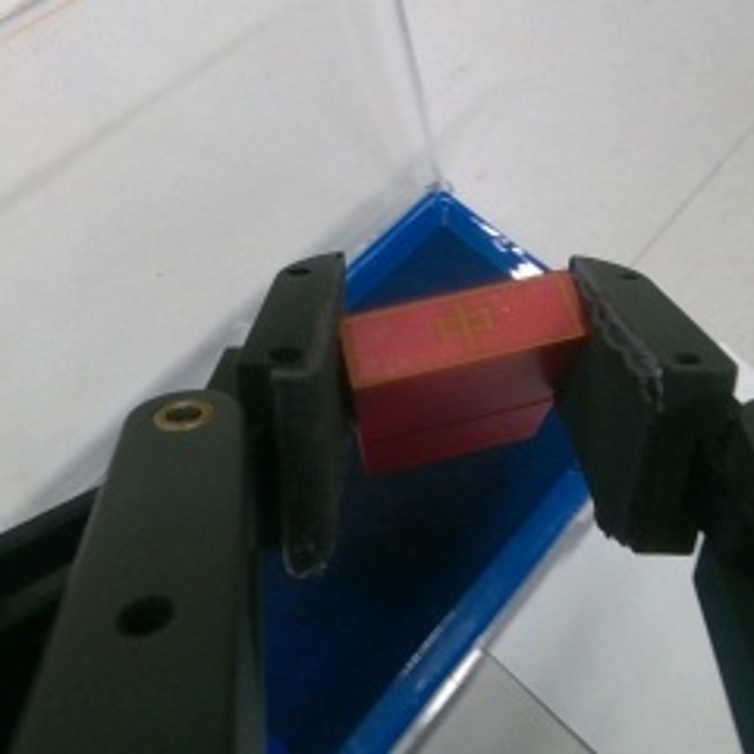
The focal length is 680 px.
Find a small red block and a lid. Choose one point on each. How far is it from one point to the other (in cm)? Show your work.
Small red block: pixel (466, 369), depth: about 8.3 cm
Lid: pixel (58, 221), depth: about 19.5 cm
Difference across the image: about 11.6 cm
Depth difference = 19.5 - 8.3 = 11.2 cm
Straight-line distance = sqrt(difference across the image^2 + depth difference^2) = sqrt(11.6^2 + 11.2^2) = 16.1 cm
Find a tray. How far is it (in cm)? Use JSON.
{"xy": [435, 579], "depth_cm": 14.6}
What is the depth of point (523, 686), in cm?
15.2
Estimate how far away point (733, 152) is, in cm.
22.3
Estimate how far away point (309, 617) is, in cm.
14.2
